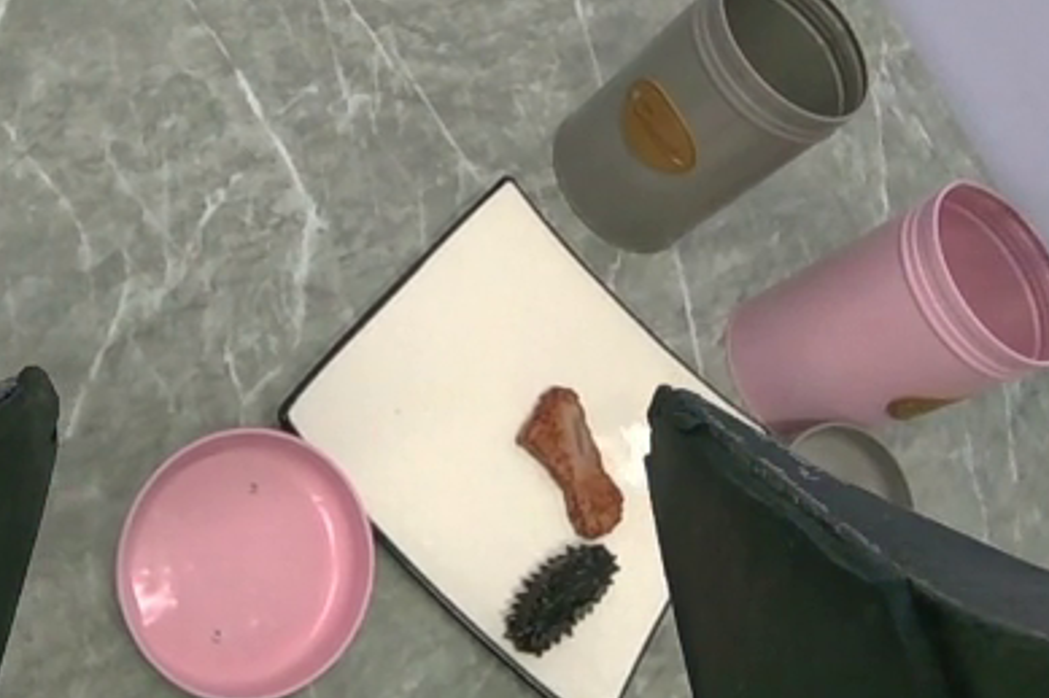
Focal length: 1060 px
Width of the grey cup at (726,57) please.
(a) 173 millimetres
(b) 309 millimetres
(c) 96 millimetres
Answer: (c) 96 millimetres
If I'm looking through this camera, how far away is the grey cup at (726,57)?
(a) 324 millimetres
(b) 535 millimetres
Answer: (b) 535 millimetres
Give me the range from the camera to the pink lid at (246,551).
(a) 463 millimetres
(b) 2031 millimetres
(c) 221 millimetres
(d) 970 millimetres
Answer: (a) 463 millimetres
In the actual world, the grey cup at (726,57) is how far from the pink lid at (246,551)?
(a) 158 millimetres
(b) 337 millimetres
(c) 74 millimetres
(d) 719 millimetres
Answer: (b) 337 millimetres
